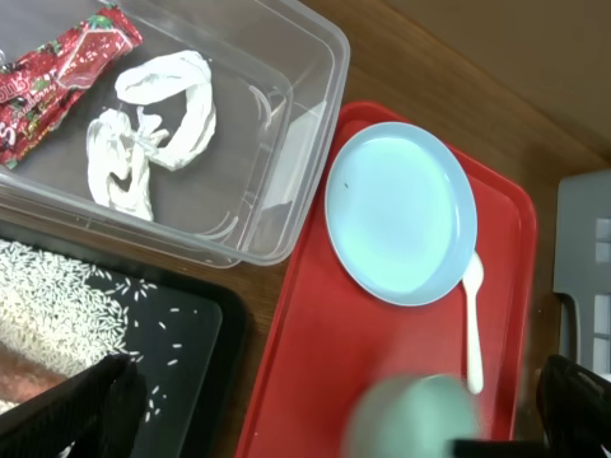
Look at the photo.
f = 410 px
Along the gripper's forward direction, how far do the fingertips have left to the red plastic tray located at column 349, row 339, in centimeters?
22.9cm.

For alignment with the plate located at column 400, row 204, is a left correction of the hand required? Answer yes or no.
No.

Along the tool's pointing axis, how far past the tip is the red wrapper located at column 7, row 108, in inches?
8.3in.

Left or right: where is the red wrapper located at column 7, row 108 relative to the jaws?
Left.

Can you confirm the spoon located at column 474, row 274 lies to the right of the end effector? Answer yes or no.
Yes.

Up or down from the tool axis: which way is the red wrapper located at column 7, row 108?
Up.

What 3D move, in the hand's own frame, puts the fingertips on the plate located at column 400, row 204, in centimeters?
Right: 6.2cm / down: 9.2cm / forward: 32.6cm.

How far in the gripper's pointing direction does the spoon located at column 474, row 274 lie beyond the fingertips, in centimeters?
32.1cm.

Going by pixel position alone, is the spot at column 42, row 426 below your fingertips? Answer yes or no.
Yes.

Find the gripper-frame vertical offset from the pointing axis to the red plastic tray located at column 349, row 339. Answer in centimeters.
Down: 18.7cm.

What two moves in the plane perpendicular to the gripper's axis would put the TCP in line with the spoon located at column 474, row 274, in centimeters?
Right: 14.9cm / down: 17.3cm.

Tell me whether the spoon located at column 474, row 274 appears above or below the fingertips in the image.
Above.

